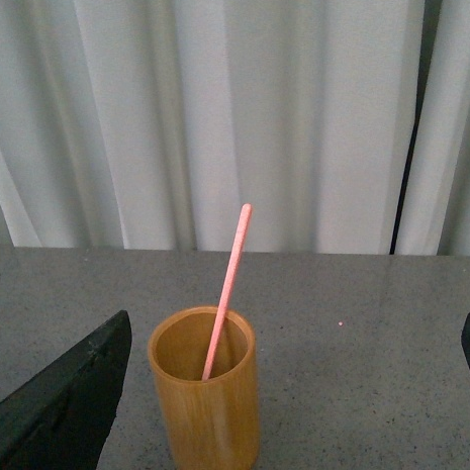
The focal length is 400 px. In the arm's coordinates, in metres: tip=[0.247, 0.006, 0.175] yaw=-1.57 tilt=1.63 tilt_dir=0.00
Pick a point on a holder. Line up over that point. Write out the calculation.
Holder: at (203, 399)
Spot straight below the gripper: below the image
Gap right in the image ≈ -0.048 m
Gap up in the image ≈ 0.114 m
Image right, in the arm's axes = (cos(yaw), sin(yaw)) = (cos(-1.57), sin(-1.57)) = (0.001, -1.000)
Image up, in the arm's axes = (-sin(yaw), cos(yaw)) = (1.000, 0.001)
Move = gap right × image right + gap up × image up = -0.048 × (0.001, -1.000) + 0.114 × (1.000, 0.001) = (0.114, 0.048) m
Target = tip + move = (0.247, 0.006) + (0.114, 0.048) = (0.361, 0.054) m
Length of the move = √(0.114² + 0.048²) = 0.124 m
Lined up before the move (within 0.02 m)? 0.124 ≥ 0.02, so no
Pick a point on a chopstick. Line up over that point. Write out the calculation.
Chopstick: at (227, 289)
Spot straight below the gripper: below the image
Gap right in the image ≈ -0.034 m
Gap up in the image ≈ 0.189 m
Image right, in the arm's axes = (cos(yaw), sin(yaw)) = (cos(-1.57), sin(-1.57)) = (0.001, -1.000)
Image up, in the arm's axes = (-sin(yaw), cos(yaw)) = (1.000, 0.001)
Move = gap right × image right + gap up × image up = -0.034 × (0.001, -1.000) + 0.189 × (1.000, 0.001) = (0.189, 0.034) m
Target = tip + move = (0.247, 0.006) + (0.189, 0.034) = (0.436, 0.040) m
Length of the move = √(0.189² + 0.034²) = 0.192 m
Lined up before the move (within 0.02 m)? 0.192 ≥ 0.02, so no
